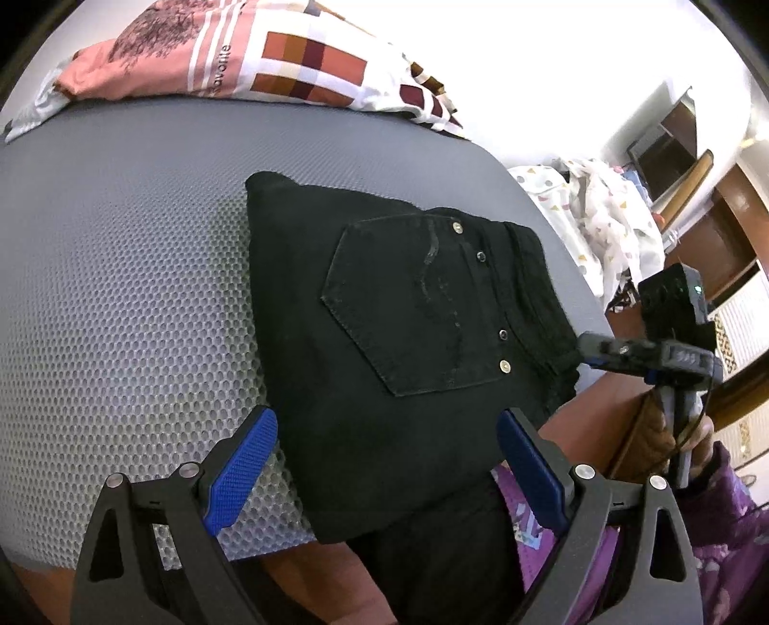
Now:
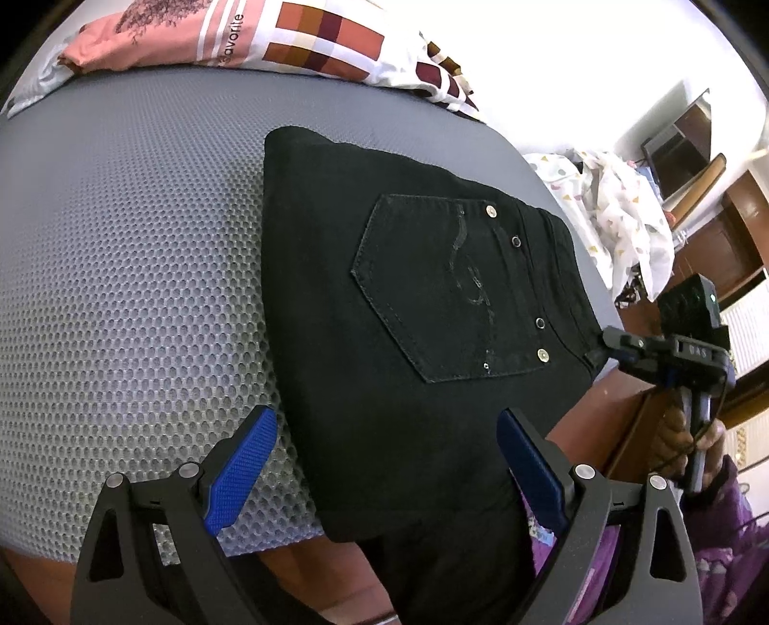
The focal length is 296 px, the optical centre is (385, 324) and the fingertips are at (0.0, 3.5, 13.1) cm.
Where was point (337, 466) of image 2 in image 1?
[319, 468]
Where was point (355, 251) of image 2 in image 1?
[324, 279]
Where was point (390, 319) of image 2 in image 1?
[361, 338]
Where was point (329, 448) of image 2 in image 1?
[312, 453]
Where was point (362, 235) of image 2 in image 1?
[330, 264]
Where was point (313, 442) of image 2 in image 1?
[297, 449]
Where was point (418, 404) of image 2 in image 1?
[389, 416]
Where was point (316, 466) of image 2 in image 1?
[301, 470]
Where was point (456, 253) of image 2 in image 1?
[427, 268]
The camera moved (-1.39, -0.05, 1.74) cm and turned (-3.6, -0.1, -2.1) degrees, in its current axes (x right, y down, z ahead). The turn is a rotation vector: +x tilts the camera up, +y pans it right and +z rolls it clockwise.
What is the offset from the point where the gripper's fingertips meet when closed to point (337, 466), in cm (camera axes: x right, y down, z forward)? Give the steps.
Same point in image 1: (319, 468)
Lens distortion: too large to triangulate
Depth ≈ 11.3 cm
Right of the camera ≈ -2.0 cm
Down from the camera ≈ 6.0 cm
From the fingertips = (right, down, depth) − fingertips = (-2.0, 6.0, 11.3) − (0.0, 3.5, 13.1) = (-2.0, 2.5, -1.8) cm
Between the fingers? no
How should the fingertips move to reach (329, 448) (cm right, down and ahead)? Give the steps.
Same point in image 1: (312, 453)
Lens distortion: too large to triangulate
Depth ≈ 11.5 cm
Right of the camera ≈ -2.4 cm
Down from the camera ≈ 5.2 cm
From the fingertips = (right, down, depth) − fingertips = (-2.4, 5.2, 11.5) − (0.0, 3.5, 13.1) = (-2.4, 1.7, -1.6) cm
Between the fingers? maybe
